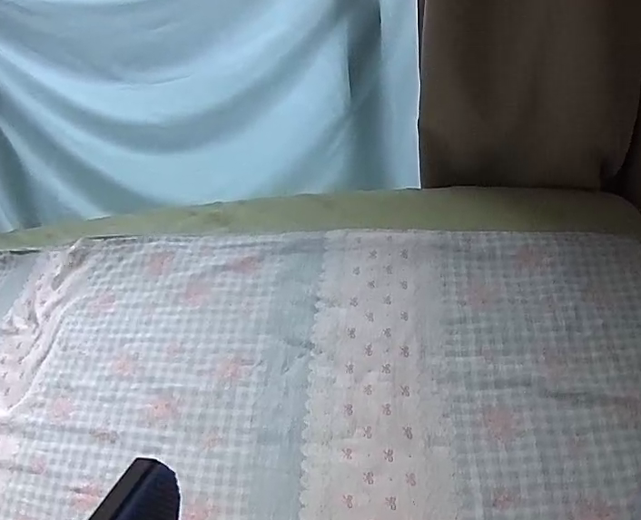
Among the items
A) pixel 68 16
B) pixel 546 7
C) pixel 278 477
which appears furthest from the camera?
pixel 68 16

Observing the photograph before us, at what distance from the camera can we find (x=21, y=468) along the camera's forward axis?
0.656 metres

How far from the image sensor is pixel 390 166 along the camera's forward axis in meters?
1.194

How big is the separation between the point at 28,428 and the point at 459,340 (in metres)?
0.627

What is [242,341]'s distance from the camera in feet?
2.515

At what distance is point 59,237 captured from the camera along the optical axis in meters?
1.045

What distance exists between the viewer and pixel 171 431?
0.674m

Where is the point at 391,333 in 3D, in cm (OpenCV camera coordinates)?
(9.4, 9.8, 73.5)

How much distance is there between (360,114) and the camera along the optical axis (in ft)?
3.722

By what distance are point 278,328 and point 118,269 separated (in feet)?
1.118

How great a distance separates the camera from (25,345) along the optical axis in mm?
833

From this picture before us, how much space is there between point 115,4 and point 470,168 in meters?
0.782

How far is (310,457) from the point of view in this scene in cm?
61.9

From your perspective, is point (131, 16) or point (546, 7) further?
point (131, 16)

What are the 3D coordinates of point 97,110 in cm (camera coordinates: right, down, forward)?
(-50.9, -34.0, 115.9)

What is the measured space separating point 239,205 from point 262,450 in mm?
504

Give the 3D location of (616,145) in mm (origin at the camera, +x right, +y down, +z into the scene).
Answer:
(492, -205, 838)

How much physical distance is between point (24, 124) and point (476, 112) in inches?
40.54

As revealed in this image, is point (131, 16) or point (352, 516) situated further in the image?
point (131, 16)

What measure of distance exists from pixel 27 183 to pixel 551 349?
50.36 inches

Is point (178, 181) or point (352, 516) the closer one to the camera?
point (352, 516)

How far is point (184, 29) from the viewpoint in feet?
3.387

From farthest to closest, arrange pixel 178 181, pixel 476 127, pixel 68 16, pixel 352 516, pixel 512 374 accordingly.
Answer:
pixel 178 181 → pixel 68 16 → pixel 476 127 → pixel 512 374 → pixel 352 516
